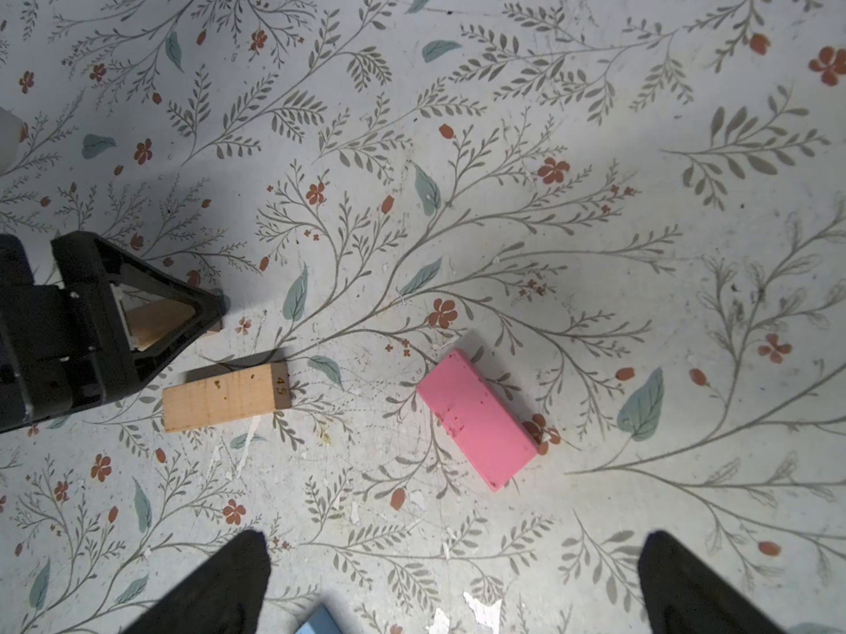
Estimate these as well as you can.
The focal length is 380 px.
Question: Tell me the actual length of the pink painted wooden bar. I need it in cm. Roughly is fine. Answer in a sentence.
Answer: It comes to about 6 centimeters.

